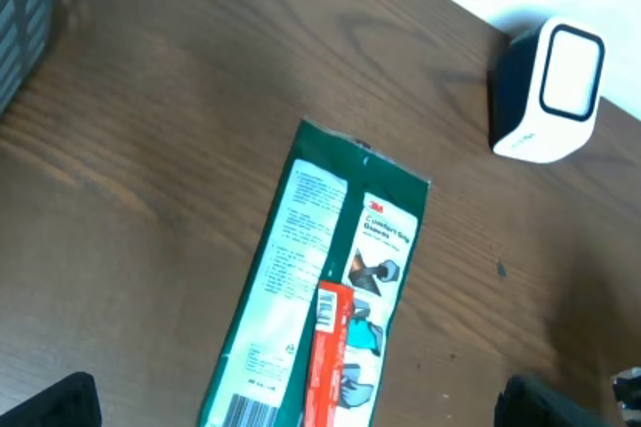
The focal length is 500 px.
[INFO] gripper advance to level with the white barcode label at (251, 415) (centimetres): 19.7
[INFO] end effector to the green pack at (349, 201) axial (centimetres): 32.9
[INFO] the white barcode label at (251, 415) alignment move from the gripper's centerline (centimetres; positive means left and up): 3.2, -21.5
